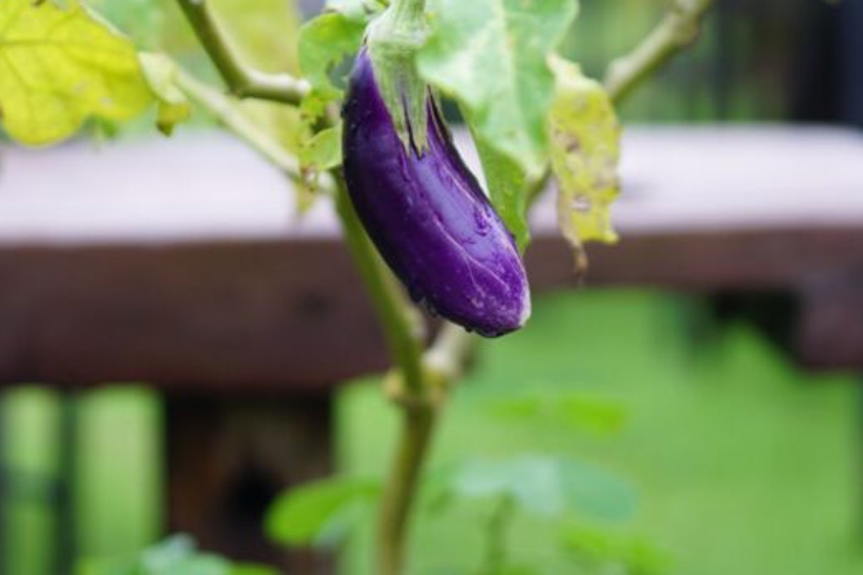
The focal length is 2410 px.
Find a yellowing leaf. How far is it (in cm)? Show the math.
Location: (583, 156)
Endpoints: (575, 65), (583, 265)
Apparent size = sqrt((583 - 575)^2 + (265 - 65)^2) = 200 px
Physical size ≈ 7.8 cm
Depth = focal length * physical size / apparent size = 2410 * 7.8 / 200 = 94.0 cm
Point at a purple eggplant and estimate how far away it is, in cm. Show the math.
Location: (428, 214)
Endpoints: (348, 85), (507, 330)
Apparent size = sqrt((507 - 348)^2 + (330 - 85)^2) = 292 px
Physical size ≈ 9.5 cm
Depth = focal length * physical size / apparent size = 2410 * 9.5 / 292 = 78.4 cm
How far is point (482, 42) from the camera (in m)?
0.696
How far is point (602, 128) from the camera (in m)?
0.951
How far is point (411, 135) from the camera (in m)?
0.788
